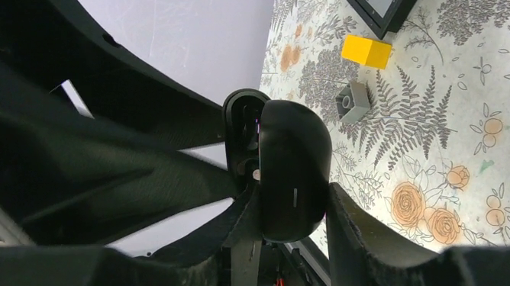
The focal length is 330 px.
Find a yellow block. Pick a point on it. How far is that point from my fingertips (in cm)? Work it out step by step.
Where the fingertips would meet: pixel (294, 190), depth ≈ 14.9 cm
Yellow block: pixel (366, 51), depth ≈ 31.9 cm
Forward = object depth − fingertip depth = 31.9 − 14.9 = 17.0 cm
Right of the fingertips ≈ 6.8 cm
Down from the fingertips ≈ -11.4 cm
Total distance = √(forward² + right² + down²) = √(17.0² + 6.8² + (-11.4)²) = 21.6 cm
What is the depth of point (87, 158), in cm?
11.9
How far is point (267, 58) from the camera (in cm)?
65.7
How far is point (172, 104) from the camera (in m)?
0.166
